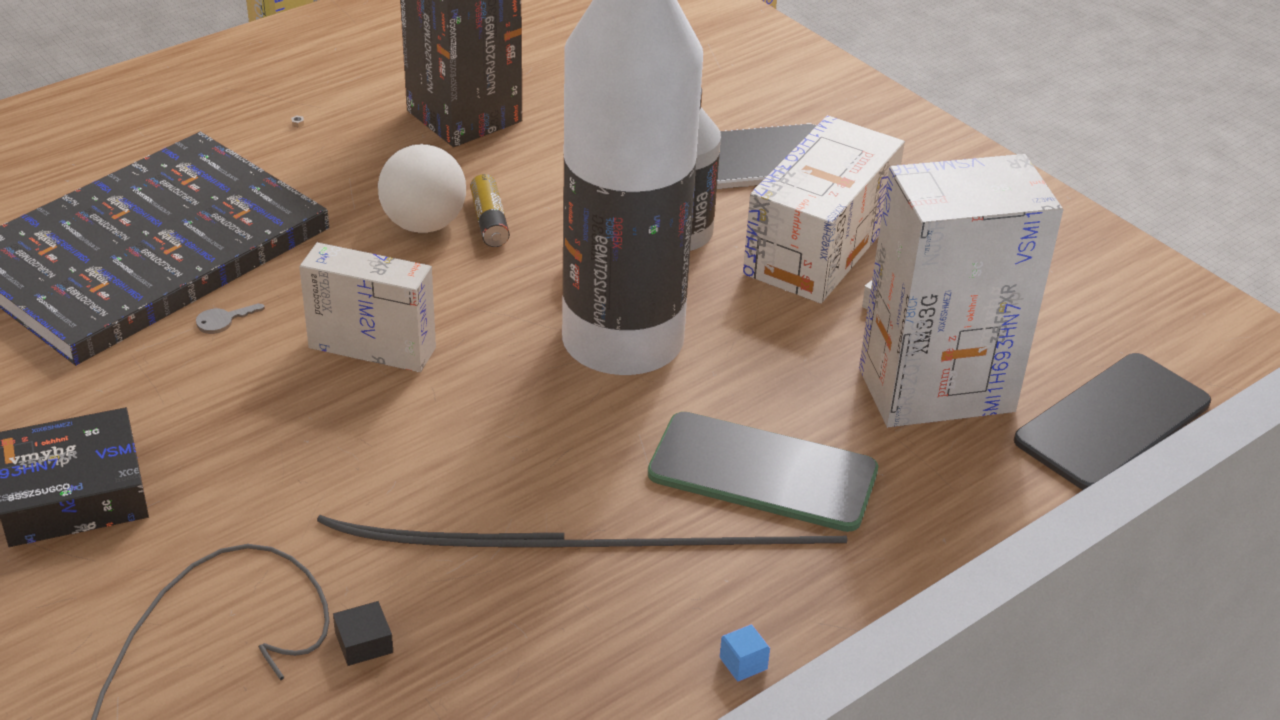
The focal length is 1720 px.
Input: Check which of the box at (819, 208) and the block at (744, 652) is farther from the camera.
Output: box
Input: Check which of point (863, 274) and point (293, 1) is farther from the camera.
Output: point (293, 1)
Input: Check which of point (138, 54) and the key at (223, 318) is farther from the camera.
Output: point (138, 54)
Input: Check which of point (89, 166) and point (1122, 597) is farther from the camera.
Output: point (89, 166)
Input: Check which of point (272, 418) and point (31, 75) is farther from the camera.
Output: point (31, 75)
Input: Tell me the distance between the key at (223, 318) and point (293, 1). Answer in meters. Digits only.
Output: 1.09
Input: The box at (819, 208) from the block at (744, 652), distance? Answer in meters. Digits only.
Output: 0.38
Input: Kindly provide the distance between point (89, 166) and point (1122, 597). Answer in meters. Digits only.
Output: 1.00
